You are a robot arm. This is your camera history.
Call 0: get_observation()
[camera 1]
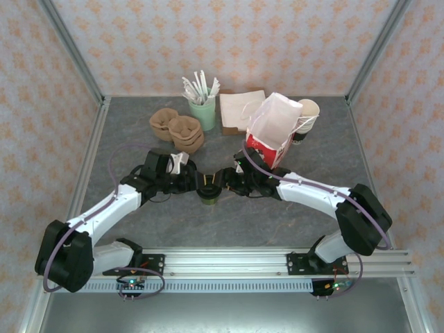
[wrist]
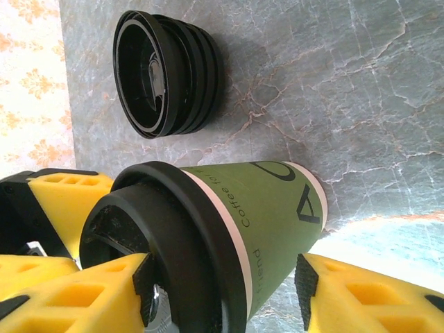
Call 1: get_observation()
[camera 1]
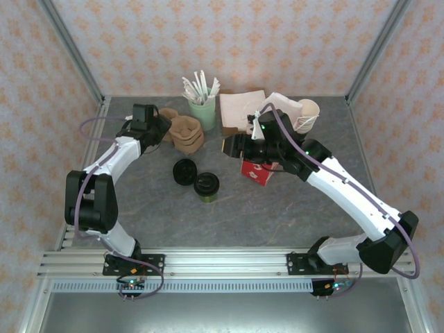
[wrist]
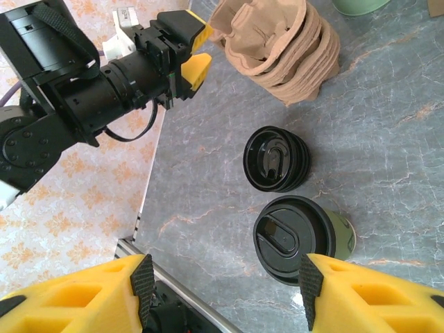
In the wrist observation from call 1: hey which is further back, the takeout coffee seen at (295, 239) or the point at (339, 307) the takeout coffee seen at (295, 239)
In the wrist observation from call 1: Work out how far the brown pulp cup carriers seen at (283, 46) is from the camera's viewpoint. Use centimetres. 29.3 cm
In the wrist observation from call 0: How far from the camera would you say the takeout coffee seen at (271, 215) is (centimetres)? 11.5 cm
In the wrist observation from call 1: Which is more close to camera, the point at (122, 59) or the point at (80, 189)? the point at (122, 59)
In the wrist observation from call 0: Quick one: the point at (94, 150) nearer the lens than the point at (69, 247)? no
